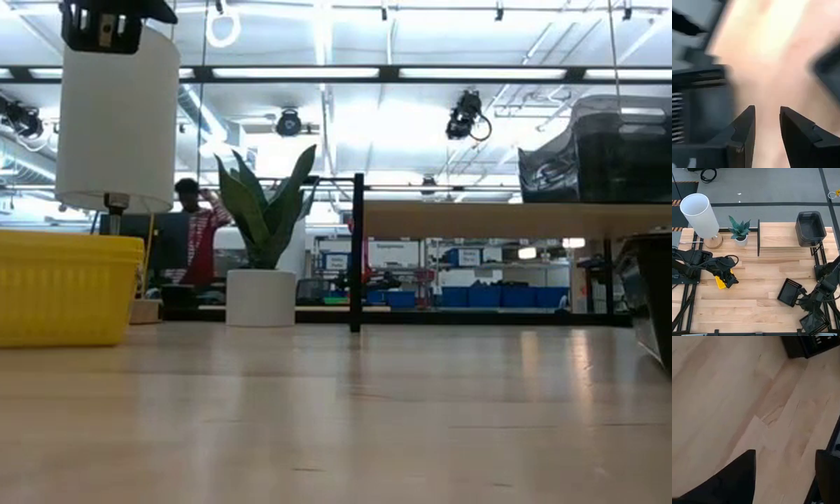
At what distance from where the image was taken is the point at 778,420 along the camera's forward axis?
39.5 cm

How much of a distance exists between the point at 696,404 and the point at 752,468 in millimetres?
245

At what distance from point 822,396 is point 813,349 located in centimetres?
11.2

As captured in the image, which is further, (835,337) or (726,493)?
(835,337)

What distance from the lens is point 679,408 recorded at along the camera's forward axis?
11.89 inches

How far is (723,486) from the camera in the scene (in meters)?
0.07

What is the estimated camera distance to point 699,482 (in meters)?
0.31

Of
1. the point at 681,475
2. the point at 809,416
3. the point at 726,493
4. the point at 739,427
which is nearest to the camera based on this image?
the point at 726,493

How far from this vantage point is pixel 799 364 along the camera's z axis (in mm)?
433

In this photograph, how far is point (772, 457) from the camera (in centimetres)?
38.2

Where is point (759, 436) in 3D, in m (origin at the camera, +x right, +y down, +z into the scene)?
(0.007, 0.030, 0.370)

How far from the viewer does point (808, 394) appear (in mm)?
442

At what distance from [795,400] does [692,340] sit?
0.22m

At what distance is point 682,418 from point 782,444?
0.625 feet

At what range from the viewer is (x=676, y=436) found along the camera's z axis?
0.30 metres

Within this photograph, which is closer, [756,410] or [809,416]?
[756,410]

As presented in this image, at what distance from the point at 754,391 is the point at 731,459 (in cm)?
12.6

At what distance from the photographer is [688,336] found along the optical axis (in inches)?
12.41

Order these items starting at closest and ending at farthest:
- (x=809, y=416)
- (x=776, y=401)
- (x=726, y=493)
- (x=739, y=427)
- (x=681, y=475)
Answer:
(x=726, y=493), (x=681, y=475), (x=739, y=427), (x=776, y=401), (x=809, y=416)

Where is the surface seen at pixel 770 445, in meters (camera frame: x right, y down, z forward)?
(0.028, 0.048, 0.380)

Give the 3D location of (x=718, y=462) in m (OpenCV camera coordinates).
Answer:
(-0.059, 0.068, 0.327)

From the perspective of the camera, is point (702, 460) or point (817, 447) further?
point (817, 447)

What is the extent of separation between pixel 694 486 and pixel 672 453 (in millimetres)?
59
